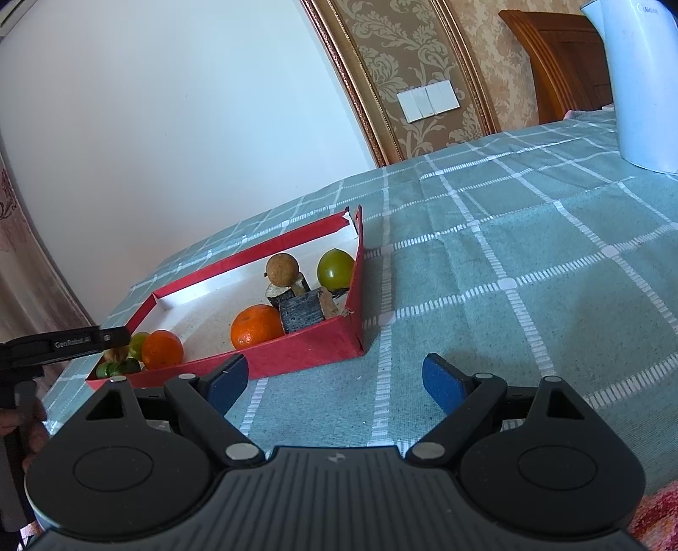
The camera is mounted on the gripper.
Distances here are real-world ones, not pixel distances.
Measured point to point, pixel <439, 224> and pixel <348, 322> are 7.1 inches apart.
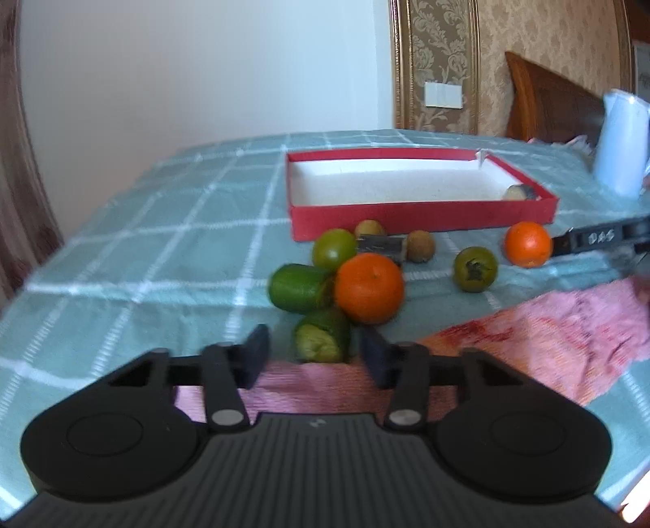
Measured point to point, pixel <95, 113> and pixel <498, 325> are 41.9 inches apart.
